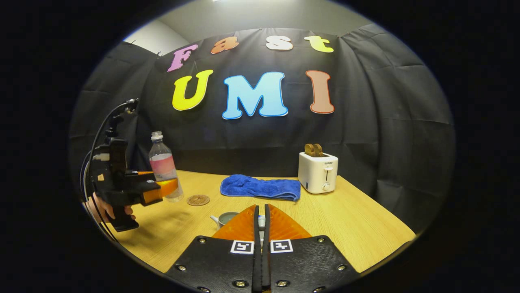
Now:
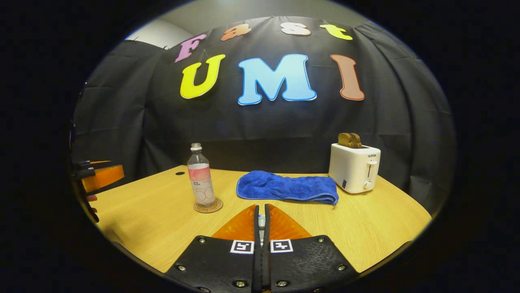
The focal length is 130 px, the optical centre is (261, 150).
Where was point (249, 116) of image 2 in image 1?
[231, 128]
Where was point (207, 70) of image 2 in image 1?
[196, 84]
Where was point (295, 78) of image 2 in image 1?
[271, 96]
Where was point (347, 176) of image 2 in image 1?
[309, 179]
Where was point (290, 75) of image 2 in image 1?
[267, 93]
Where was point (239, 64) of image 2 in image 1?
[225, 80]
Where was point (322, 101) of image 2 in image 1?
[293, 115]
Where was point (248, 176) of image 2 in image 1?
[229, 178]
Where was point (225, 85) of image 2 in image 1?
[212, 99]
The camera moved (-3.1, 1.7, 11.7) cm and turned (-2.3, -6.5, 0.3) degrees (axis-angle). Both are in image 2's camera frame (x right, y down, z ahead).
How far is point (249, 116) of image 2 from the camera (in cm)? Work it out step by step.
Same point in image 1: (231, 128)
Lens distortion: too large to triangulate
Depth ≈ 55.7 cm
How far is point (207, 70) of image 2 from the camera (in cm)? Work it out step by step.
Same point in image 1: (196, 84)
Lens distortion: too large to triangulate
Depth ≈ 55.1 cm
